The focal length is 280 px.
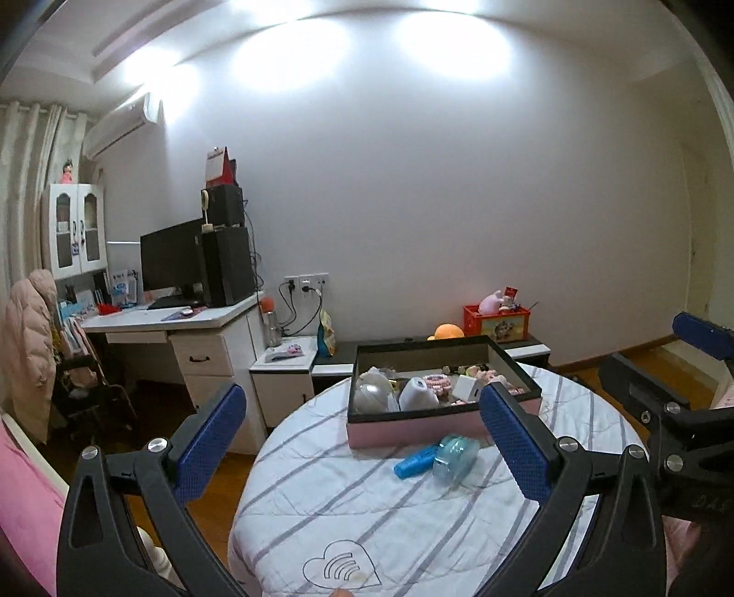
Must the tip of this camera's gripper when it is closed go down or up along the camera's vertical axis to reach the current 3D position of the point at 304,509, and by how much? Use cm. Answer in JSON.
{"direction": "down", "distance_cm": 19.1}

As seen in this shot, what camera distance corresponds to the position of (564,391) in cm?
37.9

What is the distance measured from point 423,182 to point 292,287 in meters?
0.899

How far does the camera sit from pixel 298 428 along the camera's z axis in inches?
15.53

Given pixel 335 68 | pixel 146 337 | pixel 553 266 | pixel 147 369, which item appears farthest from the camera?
pixel 147 369

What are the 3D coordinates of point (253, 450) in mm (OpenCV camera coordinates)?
(-523, 729, 1185)

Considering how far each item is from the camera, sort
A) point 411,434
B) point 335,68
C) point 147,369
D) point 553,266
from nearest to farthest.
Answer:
point 411,434 → point 335,68 → point 553,266 → point 147,369

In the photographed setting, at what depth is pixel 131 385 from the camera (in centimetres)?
177.3

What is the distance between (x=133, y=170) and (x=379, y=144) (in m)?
1.773

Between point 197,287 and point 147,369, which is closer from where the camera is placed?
point 197,287

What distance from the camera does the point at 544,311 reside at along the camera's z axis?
149.2cm

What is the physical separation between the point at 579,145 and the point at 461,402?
1948 mm

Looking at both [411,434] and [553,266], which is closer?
[411,434]

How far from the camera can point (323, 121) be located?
4.292 ft

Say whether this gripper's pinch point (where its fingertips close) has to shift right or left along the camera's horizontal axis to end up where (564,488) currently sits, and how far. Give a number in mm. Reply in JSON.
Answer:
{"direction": "right", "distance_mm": 51}

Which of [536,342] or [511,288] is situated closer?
[536,342]

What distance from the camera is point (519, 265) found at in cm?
144.2

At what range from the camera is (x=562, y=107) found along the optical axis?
1.169 m

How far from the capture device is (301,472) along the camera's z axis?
0.992 ft

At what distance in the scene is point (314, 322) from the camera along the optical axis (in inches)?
60.93

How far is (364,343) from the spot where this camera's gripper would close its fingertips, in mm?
1406

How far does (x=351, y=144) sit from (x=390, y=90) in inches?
16.31

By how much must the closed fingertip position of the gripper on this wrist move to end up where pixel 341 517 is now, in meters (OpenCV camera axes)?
(-0.019, 0.191, 0.104)

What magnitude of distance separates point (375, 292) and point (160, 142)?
5.940 feet

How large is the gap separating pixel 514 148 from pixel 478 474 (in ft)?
5.481

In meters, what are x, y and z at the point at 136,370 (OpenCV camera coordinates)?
(-1.910, 0.580, 1.802)

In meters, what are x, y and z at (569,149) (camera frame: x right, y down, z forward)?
(1.341, -0.981, 1.244)
